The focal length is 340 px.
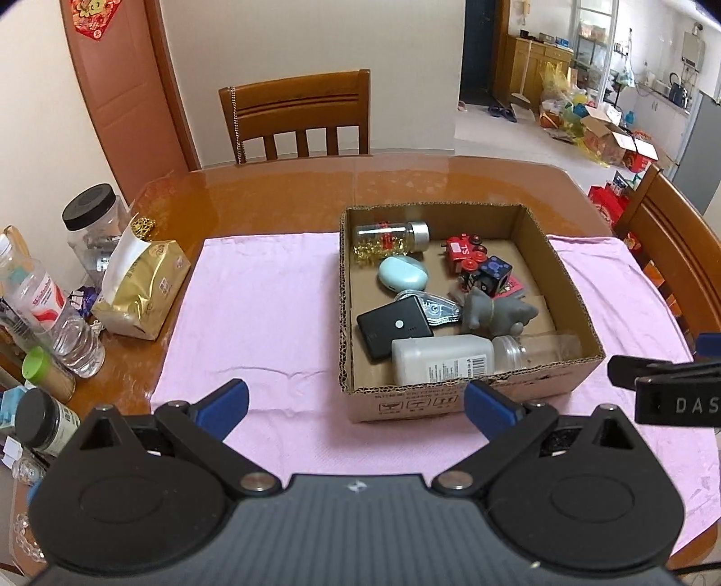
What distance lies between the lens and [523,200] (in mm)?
531

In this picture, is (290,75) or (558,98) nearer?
(290,75)

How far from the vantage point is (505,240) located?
444 millimetres

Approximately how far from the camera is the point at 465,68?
118.22 inches

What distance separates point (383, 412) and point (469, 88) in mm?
4058

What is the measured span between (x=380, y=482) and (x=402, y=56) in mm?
2094

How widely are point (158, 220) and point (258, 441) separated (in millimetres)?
461

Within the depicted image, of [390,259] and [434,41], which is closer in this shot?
[390,259]

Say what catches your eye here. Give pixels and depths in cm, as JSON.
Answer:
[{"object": "white bottle", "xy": [444, 360], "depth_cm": 26.4}, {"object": "black power bank", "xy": [394, 327], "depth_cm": 33.0}, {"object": "cardboard box", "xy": [572, 288], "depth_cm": 30.4}, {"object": "gold bag", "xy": [142, 288], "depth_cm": 35.1}, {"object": "pink cloth", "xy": [261, 325], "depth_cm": 38.0}, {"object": "mint case", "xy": [403, 275], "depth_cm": 37.4}]

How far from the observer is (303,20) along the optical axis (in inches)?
53.13

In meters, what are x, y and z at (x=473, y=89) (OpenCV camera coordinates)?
(1.348, -2.453, 3.166)

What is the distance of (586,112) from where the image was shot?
2.244 meters

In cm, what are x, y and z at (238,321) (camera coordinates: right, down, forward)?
(-14.1, 2.3, 38.4)

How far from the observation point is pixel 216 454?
6.6 centimetres

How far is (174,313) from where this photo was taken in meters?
0.397

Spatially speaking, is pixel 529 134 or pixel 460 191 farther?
pixel 529 134

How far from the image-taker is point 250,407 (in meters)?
0.317

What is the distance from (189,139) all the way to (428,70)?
1579 millimetres
